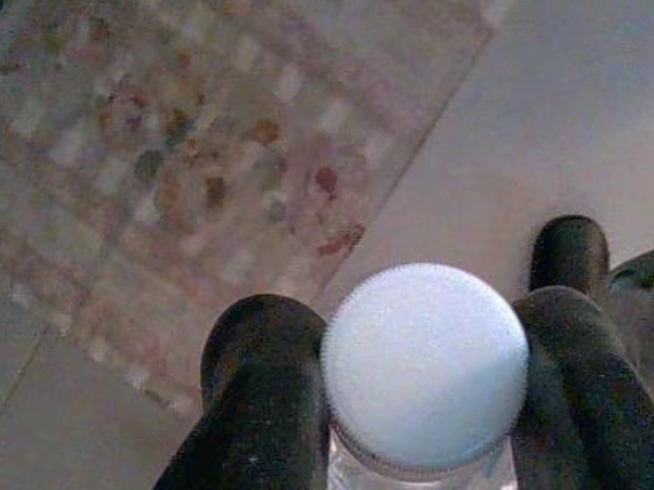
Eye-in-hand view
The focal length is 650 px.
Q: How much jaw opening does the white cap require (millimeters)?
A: Approximately 26 mm.
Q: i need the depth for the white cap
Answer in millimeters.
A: Approximately 83 mm.
